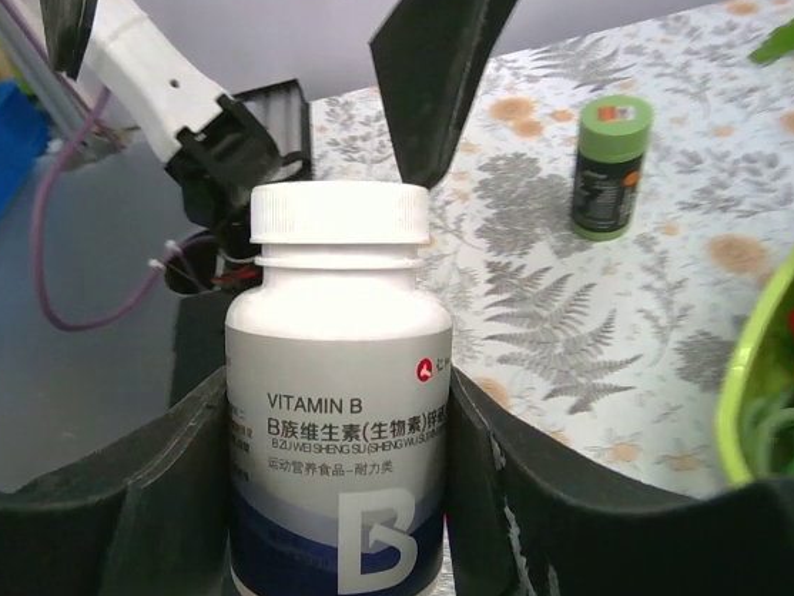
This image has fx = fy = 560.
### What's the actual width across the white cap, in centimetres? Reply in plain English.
Close to 1.2 centimetres.

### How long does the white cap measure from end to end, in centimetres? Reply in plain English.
I make the white cap about 3.7 centimetres.

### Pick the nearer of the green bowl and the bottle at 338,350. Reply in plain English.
The bottle, it seems.

